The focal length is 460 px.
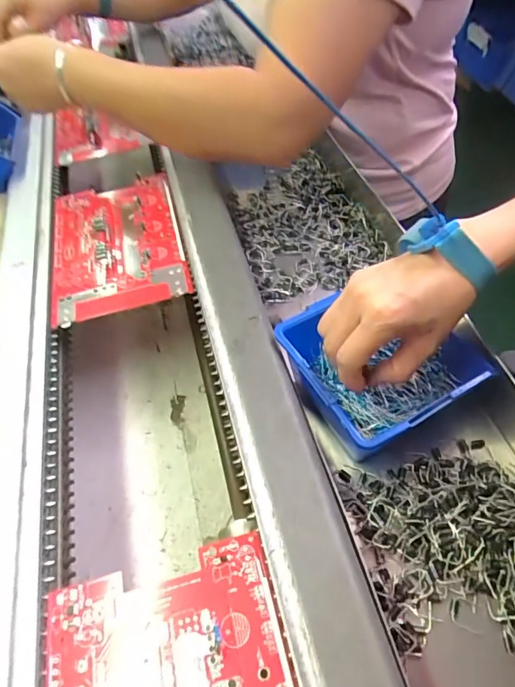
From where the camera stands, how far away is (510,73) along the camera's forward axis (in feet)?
5.682

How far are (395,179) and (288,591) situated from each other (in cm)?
56.3

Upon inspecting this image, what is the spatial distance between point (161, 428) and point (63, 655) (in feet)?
0.713

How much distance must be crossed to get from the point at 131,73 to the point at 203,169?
0.114 metres

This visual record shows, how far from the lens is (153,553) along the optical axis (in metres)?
0.379

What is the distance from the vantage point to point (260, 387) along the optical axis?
334mm

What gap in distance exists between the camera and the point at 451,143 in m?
0.678

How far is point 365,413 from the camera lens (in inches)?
14.22

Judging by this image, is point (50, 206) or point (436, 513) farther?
point (50, 206)

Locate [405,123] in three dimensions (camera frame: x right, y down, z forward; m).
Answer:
(0.195, -0.290, 0.603)

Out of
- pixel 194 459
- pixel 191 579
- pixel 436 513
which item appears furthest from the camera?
pixel 194 459

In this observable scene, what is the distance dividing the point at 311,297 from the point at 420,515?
23.0 cm

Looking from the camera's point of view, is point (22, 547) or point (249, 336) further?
point (249, 336)

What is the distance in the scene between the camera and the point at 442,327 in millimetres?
300

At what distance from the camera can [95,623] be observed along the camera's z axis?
10.30 inches

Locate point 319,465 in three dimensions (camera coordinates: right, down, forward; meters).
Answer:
(0.040, 0.079, 0.296)

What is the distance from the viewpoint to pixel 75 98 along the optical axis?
1.605 ft

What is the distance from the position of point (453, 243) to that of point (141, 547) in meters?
0.333

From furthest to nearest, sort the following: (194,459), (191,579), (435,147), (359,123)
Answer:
(435,147) > (359,123) > (194,459) > (191,579)

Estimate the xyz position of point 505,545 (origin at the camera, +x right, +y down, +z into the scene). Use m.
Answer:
(0.160, 0.131, 0.297)

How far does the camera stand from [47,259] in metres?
0.459

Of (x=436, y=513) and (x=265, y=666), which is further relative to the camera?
(x=436, y=513)

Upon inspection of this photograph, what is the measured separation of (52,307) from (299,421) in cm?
25.8
